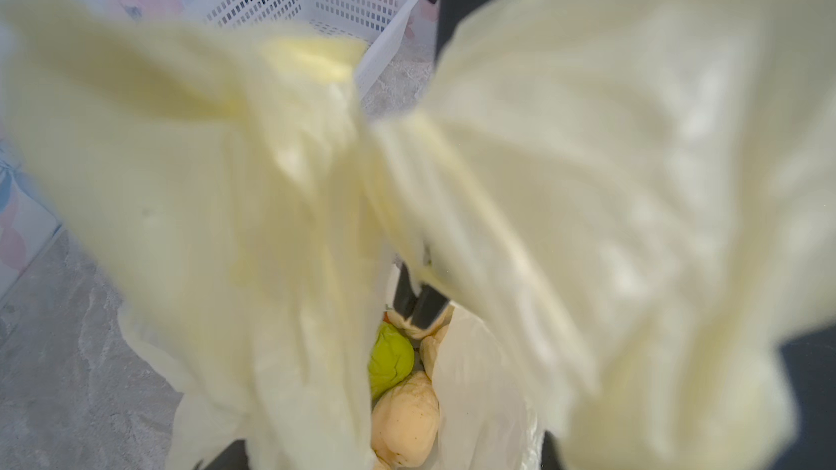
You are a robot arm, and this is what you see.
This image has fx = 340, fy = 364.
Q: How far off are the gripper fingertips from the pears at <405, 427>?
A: 20.9 cm.
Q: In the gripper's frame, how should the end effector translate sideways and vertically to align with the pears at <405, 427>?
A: Right: 0.6 cm, then down: 16.0 cm.
